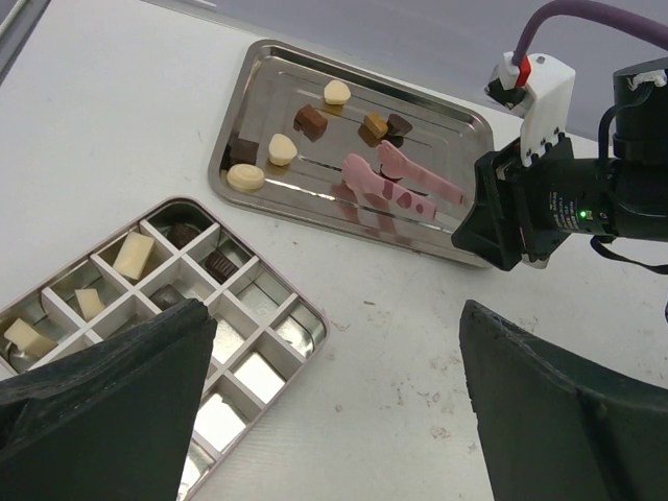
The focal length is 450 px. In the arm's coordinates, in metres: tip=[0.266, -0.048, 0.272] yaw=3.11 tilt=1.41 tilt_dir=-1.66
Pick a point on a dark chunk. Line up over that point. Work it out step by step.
Dark chunk: at (182, 232)
Where the gripper would land: (237, 427)
Offset right in the image ≈ -0.072 m
Offset up in the image ≈ 0.154 m
Image right, in the arm's axes = (cos(yaw), sin(yaw)) = (cos(3.11), sin(3.11)) = (-1.000, 0.032)
Image up, in the arm's axes = (-sin(yaw), cos(yaw)) = (-0.032, -1.000)
Move = offset right × image right + offset up × image up = -0.072 × (-1.000, 0.032) + 0.154 × (-0.032, -1.000) = (0.067, -0.156) m
New position = tip + move = (0.266, -0.048) + (0.067, -0.156) = (0.333, -0.204) m
Distance to move = √(0.067² + (-0.156)²) = 0.170 m
Lined up already (within 0.02 m)? 0.170 ≥ 0.02, so no
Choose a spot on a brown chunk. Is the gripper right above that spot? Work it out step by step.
Brown chunk: at (311, 120)
Where the gripper would land: (237, 427)
Offset right in the image ≈ 0.040 m
Offset up in the image ≈ 0.345 m
Image right, in the arm's axes = (cos(yaw), sin(yaw)) = (cos(3.11), sin(3.11)) = (-1.000, 0.032)
Image up, in the arm's axes = (-sin(yaw), cos(yaw)) = (-0.032, -1.000)
Move = offset right × image right + offset up × image up = 0.040 × (-1.000, 0.032) + 0.345 × (-0.032, -1.000) = (-0.051, -0.344) m
New position = tip + move = (0.266, -0.048) + (-0.051, -0.344) = (0.215, -0.392) m
Distance to move = √((-0.051)² + (-0.344)²) = 0.348 m
Lined up (within 0.02 m)? 0.348 ≥ 0.02, so no
